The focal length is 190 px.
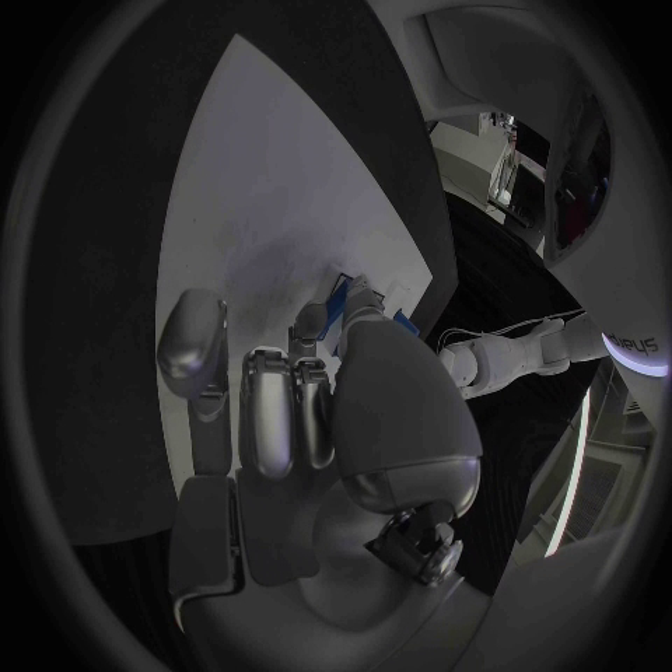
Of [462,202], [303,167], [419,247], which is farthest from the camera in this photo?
[462,202]

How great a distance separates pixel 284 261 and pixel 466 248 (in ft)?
4.954

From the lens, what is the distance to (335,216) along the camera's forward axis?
0.128 m

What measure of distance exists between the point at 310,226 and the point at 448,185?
169.4cm

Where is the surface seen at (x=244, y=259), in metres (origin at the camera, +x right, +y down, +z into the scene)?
(-0.051, -0.036, 0.101)

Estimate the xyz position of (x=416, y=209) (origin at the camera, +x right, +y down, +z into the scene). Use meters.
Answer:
(0.101, -0.119, 0.191)

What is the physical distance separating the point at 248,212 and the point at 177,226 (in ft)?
0.124

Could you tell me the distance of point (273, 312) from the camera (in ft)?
0.453

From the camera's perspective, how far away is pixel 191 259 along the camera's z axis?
80mm

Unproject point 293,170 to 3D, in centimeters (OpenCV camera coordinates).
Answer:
(-2.1, -7.5, 9.1)

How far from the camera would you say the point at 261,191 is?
8.7cm

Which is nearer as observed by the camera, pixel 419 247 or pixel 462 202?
pixel 419 247

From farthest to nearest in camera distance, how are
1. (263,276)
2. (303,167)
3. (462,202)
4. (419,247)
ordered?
(462,202)
(419,247)
(263,276)
(303,167)

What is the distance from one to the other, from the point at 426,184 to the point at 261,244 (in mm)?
197

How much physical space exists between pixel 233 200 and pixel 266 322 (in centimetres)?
7.5

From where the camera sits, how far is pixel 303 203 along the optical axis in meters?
0.107

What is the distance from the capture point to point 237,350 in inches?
5.20

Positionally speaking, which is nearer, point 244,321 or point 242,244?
point 242,244

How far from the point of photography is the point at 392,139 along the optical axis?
12.0 cm

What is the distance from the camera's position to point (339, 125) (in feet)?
0.298

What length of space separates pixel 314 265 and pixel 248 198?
0.065 meters

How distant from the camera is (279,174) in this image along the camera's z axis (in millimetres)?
88

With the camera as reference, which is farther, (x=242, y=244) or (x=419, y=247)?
(x=419, y=247)
